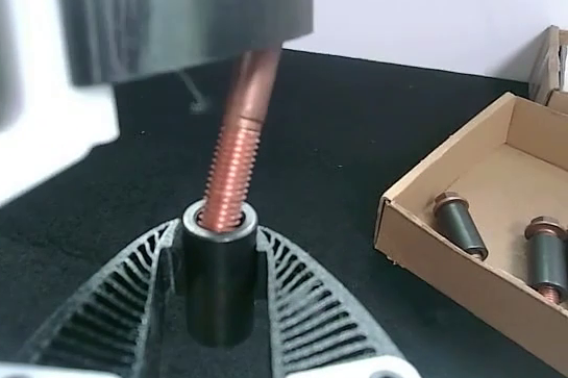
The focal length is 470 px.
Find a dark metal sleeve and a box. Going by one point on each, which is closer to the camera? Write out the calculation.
Dark metal sleeve: at (219, 260), depth ≈ 11.6 cm
Box: at (503, 161), depth ≈ 33.4 cm
Compare the depths: 11.6 < 33.4
Closer to the camera: dark metal sleeve
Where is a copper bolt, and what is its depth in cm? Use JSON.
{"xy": [230, 195], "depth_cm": 11.4}
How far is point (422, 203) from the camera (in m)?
0.291
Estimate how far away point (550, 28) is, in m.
0.384
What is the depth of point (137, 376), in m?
0.081
